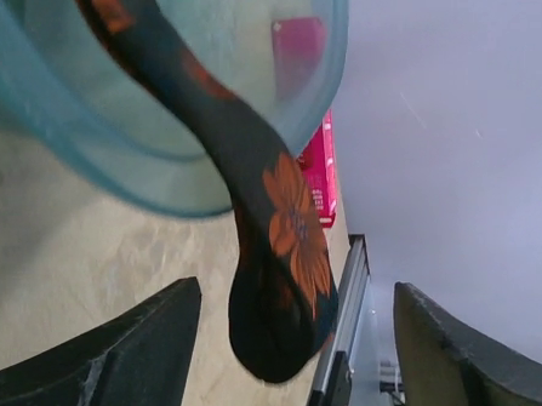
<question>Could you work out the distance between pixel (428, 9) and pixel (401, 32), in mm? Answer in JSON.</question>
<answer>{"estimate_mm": 37}</answer>
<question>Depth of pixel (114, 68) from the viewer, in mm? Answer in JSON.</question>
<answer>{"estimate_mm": 210}</answer>
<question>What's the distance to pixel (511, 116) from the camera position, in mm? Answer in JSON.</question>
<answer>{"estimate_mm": 530}</answer>
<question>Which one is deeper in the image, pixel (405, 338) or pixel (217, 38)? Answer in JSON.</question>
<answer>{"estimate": "pixel (217, 38)"}</answer>
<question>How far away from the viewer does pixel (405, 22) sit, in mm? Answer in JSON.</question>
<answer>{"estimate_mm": 510}</answer>
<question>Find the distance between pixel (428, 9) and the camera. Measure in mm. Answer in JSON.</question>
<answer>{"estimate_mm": 495}</answer>
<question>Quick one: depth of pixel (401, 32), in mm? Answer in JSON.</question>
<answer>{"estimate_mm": 517}</answer>
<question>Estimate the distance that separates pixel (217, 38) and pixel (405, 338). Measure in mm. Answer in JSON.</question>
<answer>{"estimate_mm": 232}</answer>
